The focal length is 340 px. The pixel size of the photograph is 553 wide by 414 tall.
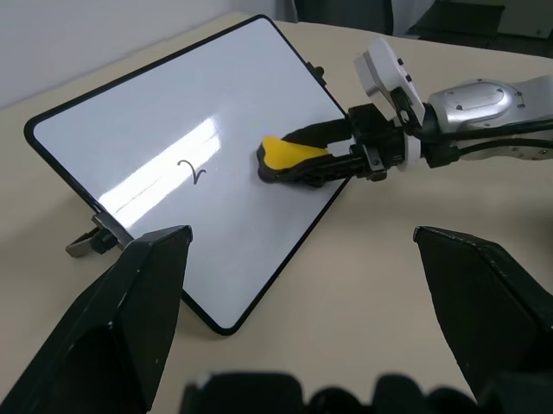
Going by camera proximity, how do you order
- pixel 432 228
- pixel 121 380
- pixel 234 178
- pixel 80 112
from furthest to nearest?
pixel 234 178
pixel 80 112
pixel 432 228
pixel 121 380

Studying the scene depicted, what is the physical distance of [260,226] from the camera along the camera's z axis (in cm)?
31.3

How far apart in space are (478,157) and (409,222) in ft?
0.292

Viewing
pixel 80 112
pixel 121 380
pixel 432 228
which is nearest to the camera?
pixel 121 380

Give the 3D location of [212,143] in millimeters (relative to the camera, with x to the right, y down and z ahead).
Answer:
(-61, -60, 313)

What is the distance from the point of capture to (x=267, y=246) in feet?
1.019

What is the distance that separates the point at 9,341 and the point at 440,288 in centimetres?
32.9

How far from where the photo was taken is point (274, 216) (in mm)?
324

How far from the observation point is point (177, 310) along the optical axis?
0.091 meters

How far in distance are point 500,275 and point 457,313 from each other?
0.74 inches

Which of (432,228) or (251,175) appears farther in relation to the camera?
(251,175)

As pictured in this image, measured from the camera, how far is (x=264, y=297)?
29.2cm

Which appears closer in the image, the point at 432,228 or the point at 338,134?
the point at 432,228

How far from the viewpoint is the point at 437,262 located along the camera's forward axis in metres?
0.092

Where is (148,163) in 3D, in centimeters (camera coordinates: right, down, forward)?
(-10.6, -3.7, 27.3)

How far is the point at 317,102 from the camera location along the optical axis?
1.354 feet

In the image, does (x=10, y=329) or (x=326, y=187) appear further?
(x=326, y=187)

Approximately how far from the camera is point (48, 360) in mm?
54

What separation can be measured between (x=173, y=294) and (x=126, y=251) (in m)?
0.019

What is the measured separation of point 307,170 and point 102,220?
0.588ft

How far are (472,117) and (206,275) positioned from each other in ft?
0.825

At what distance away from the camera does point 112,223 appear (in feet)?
0.802

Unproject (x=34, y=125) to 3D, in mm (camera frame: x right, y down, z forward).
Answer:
(-174, -59, 236)
